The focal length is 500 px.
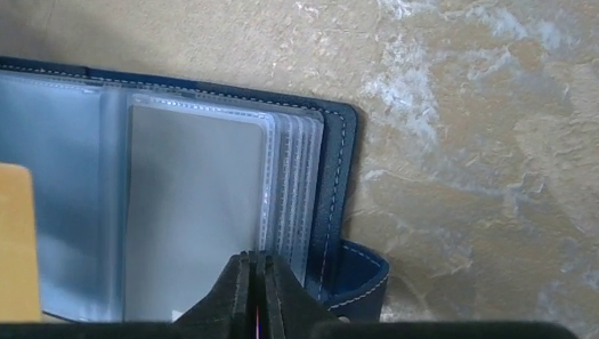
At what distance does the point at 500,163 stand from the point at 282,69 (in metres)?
0.07

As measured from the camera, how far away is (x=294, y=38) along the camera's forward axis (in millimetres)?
155

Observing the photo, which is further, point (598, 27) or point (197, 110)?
point (197, 110)

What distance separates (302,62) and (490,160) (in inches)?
2.44

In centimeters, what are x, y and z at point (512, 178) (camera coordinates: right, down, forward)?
(5.8, 0.2, 13.8)

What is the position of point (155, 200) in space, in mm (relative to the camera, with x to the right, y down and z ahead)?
(-50, 11, 168)

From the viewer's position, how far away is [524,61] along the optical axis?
13.3 centimetres

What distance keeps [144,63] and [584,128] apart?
0.14 metres

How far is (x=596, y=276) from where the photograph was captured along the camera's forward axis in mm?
135

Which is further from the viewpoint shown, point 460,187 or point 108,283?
point 108,283

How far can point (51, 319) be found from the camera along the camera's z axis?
201 mm

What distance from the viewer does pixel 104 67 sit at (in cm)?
18.4

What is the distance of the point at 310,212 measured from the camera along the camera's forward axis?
6.06 inches

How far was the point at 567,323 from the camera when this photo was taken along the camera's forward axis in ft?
0.46

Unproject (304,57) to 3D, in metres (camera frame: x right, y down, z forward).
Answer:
(0.001, -0.035, 0.155)

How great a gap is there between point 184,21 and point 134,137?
0.144ft

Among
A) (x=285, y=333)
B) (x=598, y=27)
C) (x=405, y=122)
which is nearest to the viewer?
(x=285, y=333)

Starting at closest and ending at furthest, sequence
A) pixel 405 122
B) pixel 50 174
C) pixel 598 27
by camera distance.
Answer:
pixel 598 27, pixel 405 122, pixel 50 174

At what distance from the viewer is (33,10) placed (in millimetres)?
194

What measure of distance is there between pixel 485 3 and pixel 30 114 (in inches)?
6.30

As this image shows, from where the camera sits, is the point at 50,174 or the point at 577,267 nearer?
the point at 577,267

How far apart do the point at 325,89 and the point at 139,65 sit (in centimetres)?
7.2

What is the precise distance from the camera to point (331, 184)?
0.503 feet
